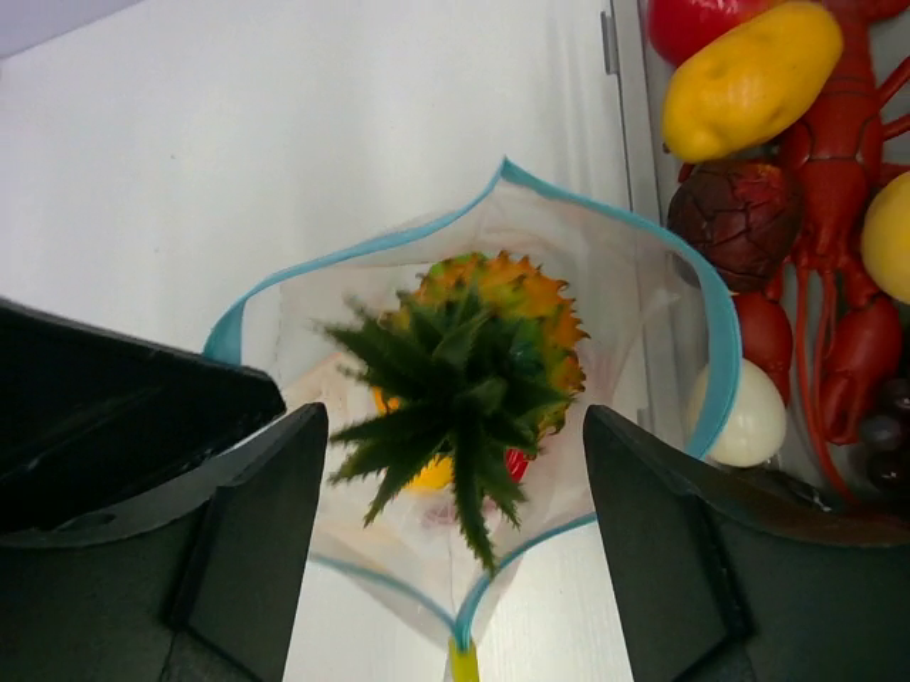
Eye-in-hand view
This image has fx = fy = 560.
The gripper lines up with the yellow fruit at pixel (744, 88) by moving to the right.
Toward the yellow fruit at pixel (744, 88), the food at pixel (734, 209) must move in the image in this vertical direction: up.
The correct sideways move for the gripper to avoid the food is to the left.
